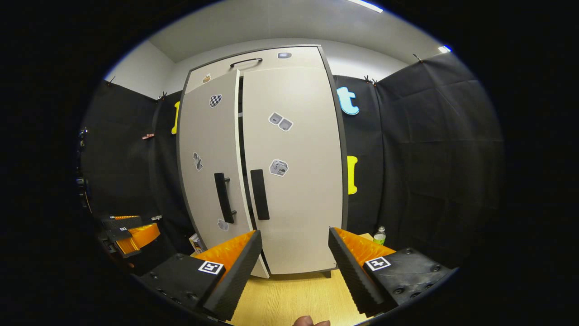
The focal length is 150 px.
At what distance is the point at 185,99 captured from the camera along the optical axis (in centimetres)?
34.4

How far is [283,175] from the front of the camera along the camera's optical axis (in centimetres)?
37.1

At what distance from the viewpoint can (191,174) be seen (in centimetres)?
35.4

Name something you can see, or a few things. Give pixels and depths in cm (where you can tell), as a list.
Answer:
- pale yellow wooden floor [294,299]
- tall beige two-door cabinet [294,181]: 37.5 cm
- shoe cabinet [289,149]: 36.9 cm
- black cloth wall [429,158]

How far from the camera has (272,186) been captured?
37.1 cm

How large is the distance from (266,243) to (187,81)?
0.69 meters

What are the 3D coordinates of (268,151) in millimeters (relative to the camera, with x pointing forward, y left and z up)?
(364, 57, 43)

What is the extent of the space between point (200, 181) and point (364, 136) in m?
1.14

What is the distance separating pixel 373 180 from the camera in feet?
3.51

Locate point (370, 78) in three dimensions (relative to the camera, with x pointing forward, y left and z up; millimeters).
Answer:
(1028, -793, 989)

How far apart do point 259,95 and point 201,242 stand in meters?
0.57

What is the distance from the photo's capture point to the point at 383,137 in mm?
1043

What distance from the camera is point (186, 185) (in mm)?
365

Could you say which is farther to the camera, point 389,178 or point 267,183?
point 389,178

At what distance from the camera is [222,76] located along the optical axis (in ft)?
1.01

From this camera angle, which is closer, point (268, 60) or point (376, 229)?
point (268, 60)

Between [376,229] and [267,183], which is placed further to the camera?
[376,229]
